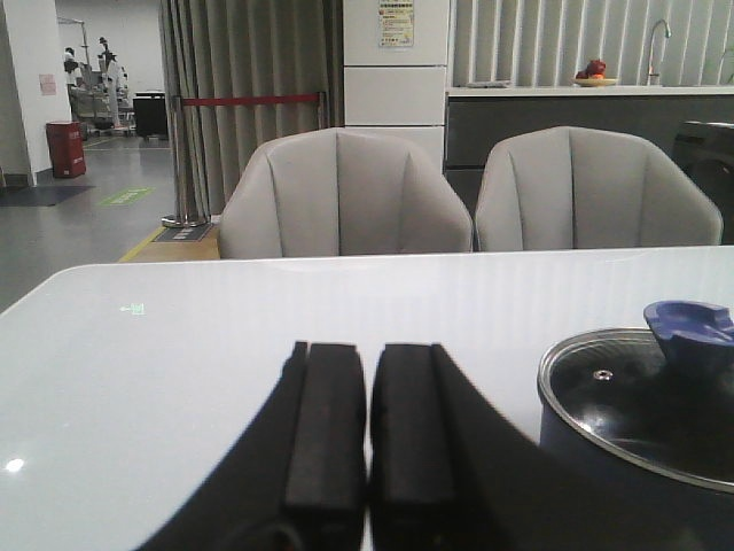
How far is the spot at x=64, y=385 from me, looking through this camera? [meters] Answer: 0.520 meters
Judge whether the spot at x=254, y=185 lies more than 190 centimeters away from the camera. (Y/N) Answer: N
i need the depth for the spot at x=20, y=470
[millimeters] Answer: 409 millimeters
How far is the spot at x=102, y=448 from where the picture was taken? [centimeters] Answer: 43.3 centimeters
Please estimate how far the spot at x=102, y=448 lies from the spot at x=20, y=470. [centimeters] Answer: 5.4 centimeters
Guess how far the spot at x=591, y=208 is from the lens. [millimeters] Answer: 1160 millimeters
